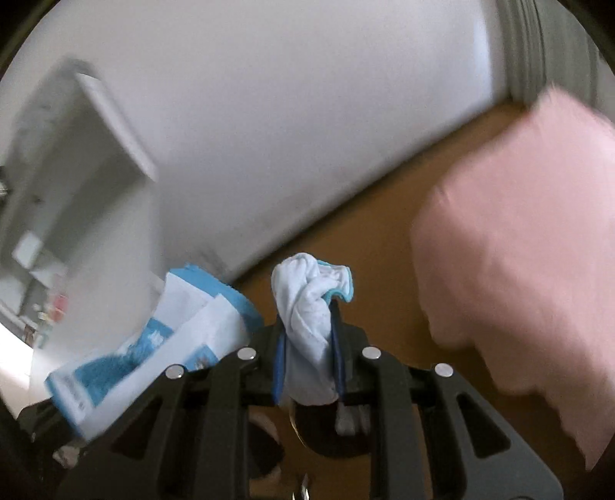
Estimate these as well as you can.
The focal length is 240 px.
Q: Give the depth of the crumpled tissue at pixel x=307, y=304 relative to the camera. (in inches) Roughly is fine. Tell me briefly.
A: The estimated depth of the crumpled tissue at pixel x=307, y=304 from the camera is 4in.
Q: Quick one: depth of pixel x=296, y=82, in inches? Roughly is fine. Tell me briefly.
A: From the viewpoint of this photo, pixel x=296, y=82 is 22in away.
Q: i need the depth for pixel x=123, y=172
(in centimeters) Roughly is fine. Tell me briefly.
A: The camera sees pixel x=123, y=172 at a depth of 45cm.
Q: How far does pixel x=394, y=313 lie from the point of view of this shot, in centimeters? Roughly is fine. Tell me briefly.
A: The estimated depth of pixel x=394, y=313 from the camera is 72cm.
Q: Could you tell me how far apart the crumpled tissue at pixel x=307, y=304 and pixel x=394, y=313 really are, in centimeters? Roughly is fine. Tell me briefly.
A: The actual distance between the crumpled tissue at pixel x=307, y=304 and pixel x=394, y=313 is close to 70cm.
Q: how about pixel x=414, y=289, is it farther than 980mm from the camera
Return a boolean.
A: false
